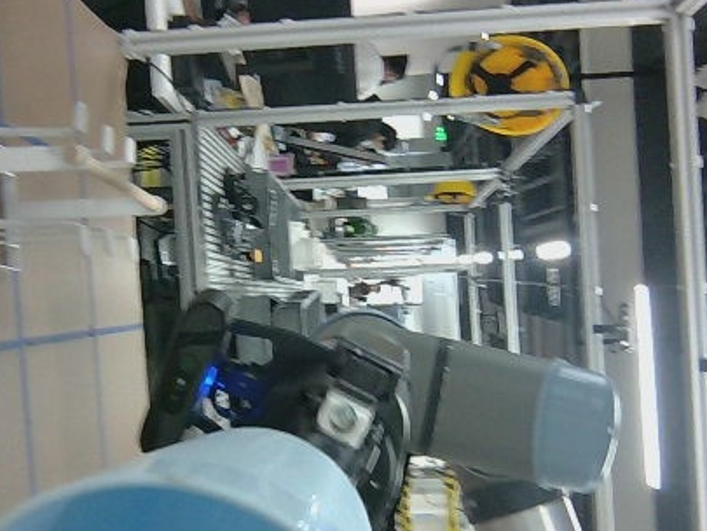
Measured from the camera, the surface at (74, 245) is 1079 mm away.
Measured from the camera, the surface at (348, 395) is 309 mm away.
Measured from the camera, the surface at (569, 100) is 1900 mm away.
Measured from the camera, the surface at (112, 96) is 1281 mm away.
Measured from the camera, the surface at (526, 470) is 479 mm away.
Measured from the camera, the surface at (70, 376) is 1033 mm away.
